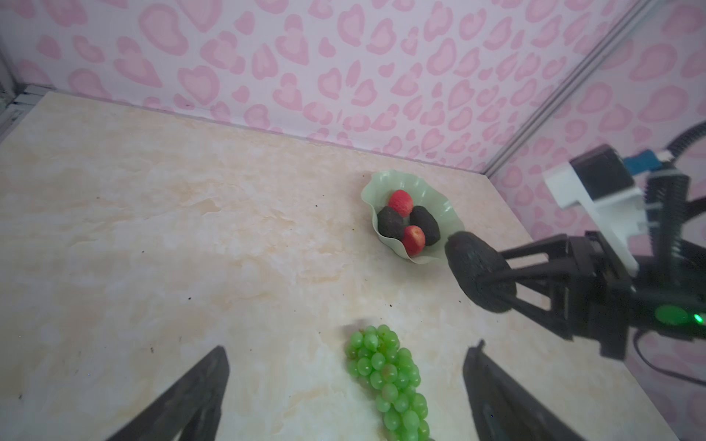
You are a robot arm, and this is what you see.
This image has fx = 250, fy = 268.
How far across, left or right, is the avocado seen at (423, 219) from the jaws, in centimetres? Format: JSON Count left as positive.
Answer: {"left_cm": -16.6}
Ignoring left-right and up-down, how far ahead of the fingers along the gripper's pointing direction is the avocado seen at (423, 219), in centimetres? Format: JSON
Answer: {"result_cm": 39.1}
